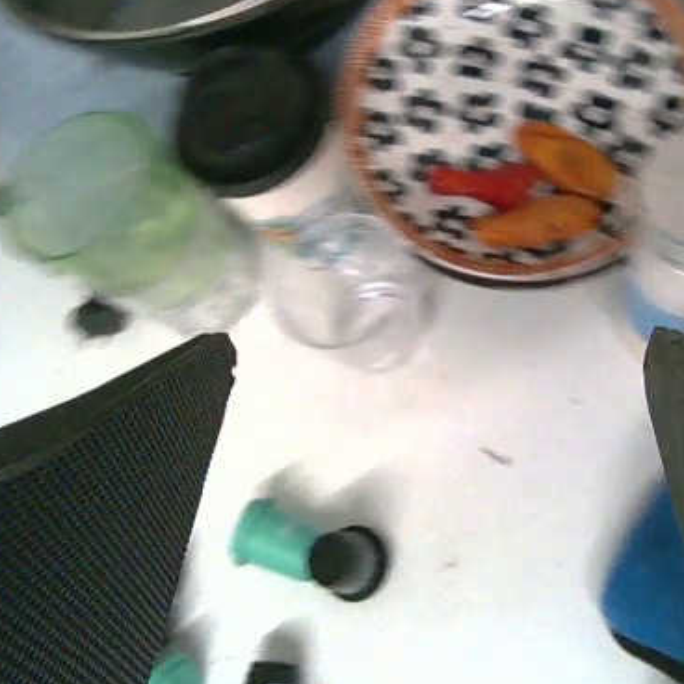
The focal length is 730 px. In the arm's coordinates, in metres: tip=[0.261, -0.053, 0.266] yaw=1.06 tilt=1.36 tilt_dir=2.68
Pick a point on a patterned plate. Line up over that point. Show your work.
Patterned plate: at (582, 38)
Where the gripper would land: (531, 525)
Error right in the picture ≈ 0.050 m
Error up in the picture ≈ 0.264 m
Picture right, in the arm's axes = (cos(yaw), sin(yaw)) = (cos(1.06), sin(1.06)) = (0.489, 0.872)
Picture up, in the arm's axes = (-sin(yaw), cos(yaw)) = (-0.872, 0.489)
Move = error right × picture right + error up × picture up = 0.050 × (0.489, 0.872) + 0.264 × (-0.872, 0.489) = (-0.206, 0.173) m
Goal = tip + move = (0.261, -0.053) + (-0.206, 0.173) = (0.055, 0.120) m
Distance to move = √((-0.206)² + 0.173²) = 0.269 m
Lined up before moving (within 0.02 m)? 0.269 ≥ 0.02, so no
